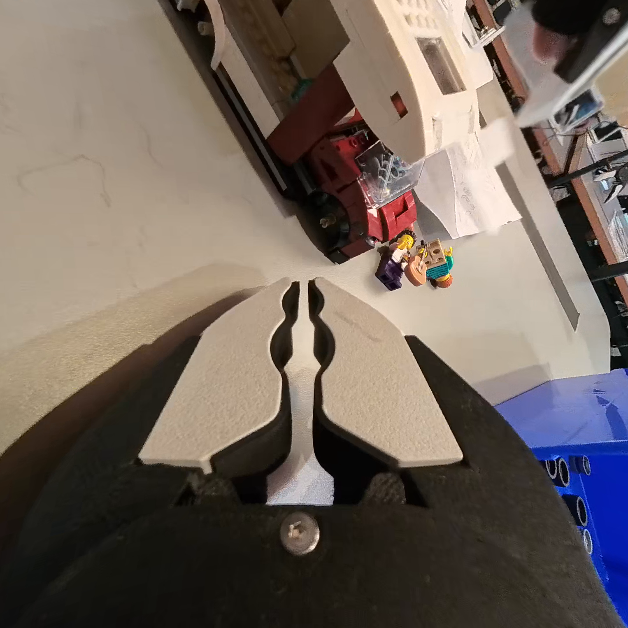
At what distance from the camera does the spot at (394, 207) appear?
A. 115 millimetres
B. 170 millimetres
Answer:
B. 170 millimetres
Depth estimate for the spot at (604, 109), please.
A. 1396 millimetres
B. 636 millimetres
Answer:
A. 1396 millimetres
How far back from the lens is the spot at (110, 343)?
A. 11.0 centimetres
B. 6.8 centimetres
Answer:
A. 11.0 centimetres
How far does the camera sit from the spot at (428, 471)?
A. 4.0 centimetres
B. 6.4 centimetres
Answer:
B. 6.4 centimetres
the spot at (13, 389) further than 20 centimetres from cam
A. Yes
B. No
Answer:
B. No
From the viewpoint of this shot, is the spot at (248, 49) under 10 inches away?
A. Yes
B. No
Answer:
A. Yes
